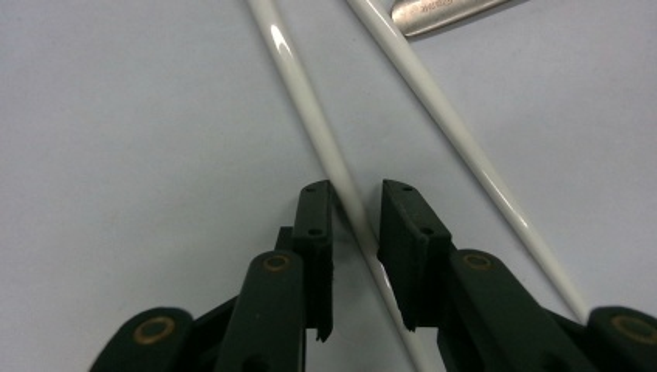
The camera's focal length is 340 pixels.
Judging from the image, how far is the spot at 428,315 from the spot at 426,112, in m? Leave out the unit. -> 0.062
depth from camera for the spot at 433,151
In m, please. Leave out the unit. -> 0.107
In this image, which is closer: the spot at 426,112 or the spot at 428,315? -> spot at 428,315
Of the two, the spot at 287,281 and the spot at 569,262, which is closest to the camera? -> spot at 287,281
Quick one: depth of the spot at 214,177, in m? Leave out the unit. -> 0.106
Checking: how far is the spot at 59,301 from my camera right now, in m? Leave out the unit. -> 0.109
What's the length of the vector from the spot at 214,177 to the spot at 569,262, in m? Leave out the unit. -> 0.123
